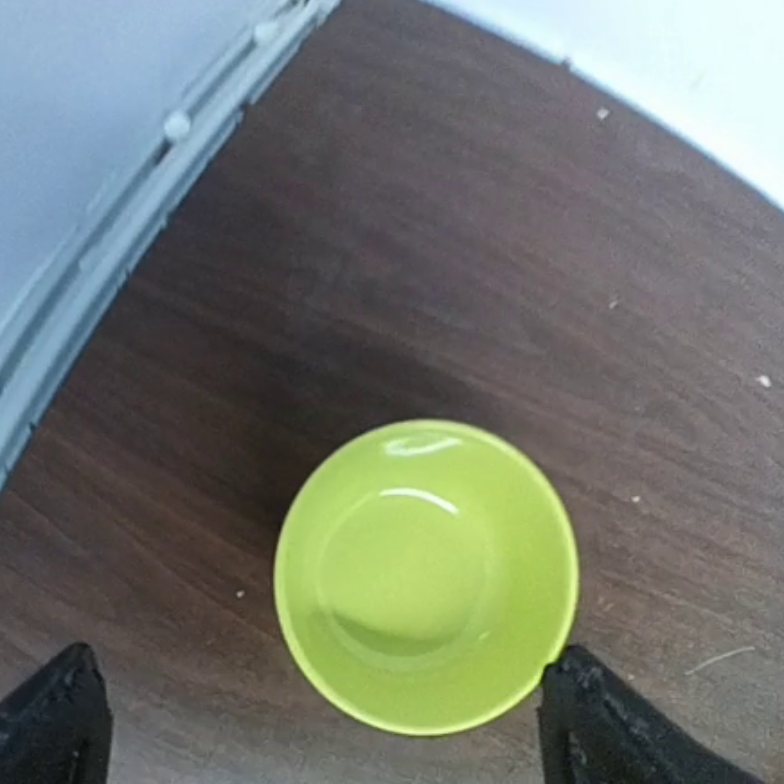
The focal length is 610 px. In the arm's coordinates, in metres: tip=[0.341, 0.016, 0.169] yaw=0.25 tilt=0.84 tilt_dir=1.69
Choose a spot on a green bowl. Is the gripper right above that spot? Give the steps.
Green bowl: at (430, 567)
Where the gripper would land: (270, 645)
Error right in the image ≈ 0.066 m
Error up in the image ≈ 0.033 m
Image right, in the arm's axes = (cos(yaw), sin(yaw)) = (cos(0.25), sin(0.25)) = (0.969, 0.247)
Image up, in the arm's axes = (-sin(yaw), cos(yaw)) = (-0.247, 0.969)
Move = error right × image right + error up × image up = 0.066 × (0.969, 0.247) + 0.033 × (-0.247, 0.969) = (0.056, 0.048) m
Goal = tip + move = (0.341, 0.016) + (0.056, 0.048) = (0.397, 0.064) m
Length of the move = √(0.056² + 0.048²) = 0.074 m
Lined up (within 0.02 m)? 0.074 ≥ 0.02, so no
